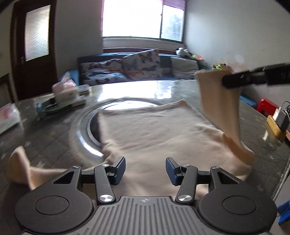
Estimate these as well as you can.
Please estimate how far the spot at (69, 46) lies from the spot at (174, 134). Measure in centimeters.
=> ~224 centimeters
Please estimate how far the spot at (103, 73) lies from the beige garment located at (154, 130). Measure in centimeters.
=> ~174 centimeters
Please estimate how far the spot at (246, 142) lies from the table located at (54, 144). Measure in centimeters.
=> ~50 centimeters
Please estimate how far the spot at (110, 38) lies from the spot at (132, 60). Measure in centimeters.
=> ~101 centimeters
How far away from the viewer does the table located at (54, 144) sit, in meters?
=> ~0.26 meters
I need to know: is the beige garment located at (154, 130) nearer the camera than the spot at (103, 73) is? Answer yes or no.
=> Yes
